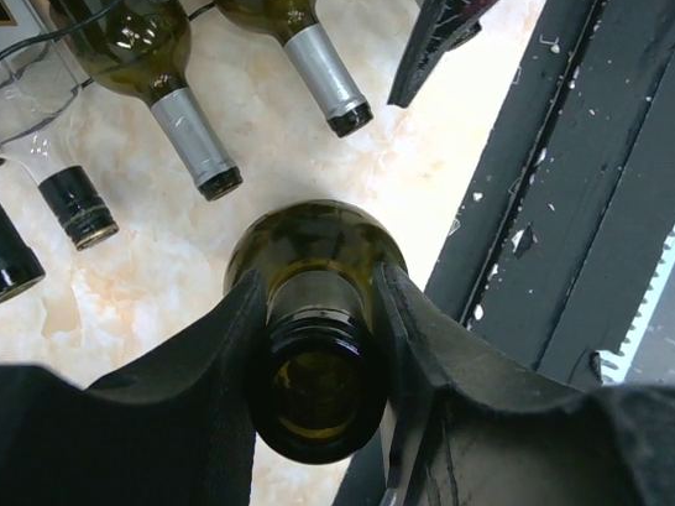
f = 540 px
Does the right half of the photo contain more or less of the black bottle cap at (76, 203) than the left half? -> less
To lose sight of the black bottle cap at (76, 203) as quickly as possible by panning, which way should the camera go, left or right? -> right
